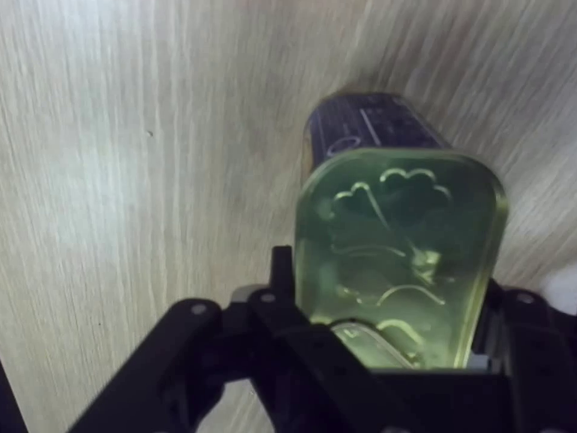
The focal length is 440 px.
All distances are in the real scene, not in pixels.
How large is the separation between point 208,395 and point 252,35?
0.131 m

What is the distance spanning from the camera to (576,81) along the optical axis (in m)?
0.175

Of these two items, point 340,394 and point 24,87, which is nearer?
point 340,394

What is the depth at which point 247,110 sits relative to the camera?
7.57 inches

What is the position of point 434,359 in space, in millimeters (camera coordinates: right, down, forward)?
(48, 47, 143)

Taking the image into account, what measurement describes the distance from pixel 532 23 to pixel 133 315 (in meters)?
0.268

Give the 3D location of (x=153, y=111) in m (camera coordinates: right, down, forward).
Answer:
(-0.060, -0.046, 0.196)

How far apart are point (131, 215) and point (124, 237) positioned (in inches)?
0.70

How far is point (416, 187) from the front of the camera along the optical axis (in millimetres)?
123

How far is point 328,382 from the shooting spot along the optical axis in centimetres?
8.3

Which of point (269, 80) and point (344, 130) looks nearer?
point (344, 130)

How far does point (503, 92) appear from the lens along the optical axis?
0.180 metres

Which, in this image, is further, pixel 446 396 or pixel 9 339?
pixel 9 339

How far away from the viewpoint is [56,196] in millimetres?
231

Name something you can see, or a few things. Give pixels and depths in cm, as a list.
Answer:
- tin [398,231]: 12.8 cm

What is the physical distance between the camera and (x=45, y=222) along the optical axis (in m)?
0.243

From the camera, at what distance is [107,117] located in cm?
19.9
